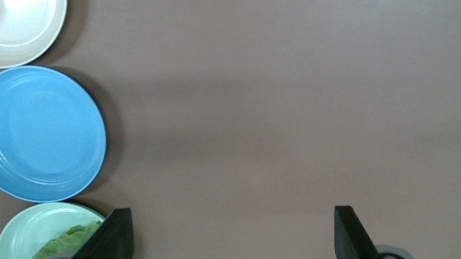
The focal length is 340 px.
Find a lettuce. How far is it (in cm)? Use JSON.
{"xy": [69, 242], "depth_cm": 50.2}
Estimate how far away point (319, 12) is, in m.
0.475
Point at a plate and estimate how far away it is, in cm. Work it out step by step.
Pixel: (37, 124)
Edge pixels: (39, 66), (39, 201)
Span in pixels = 201 - 66 = 135 px
True span: about 20.0 cm
Distance from the camera = focal length * true span / span in pixels = 340 * 20.0 / 135 = 50.4 cm
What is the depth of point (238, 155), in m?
0.508
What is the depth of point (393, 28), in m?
0.476
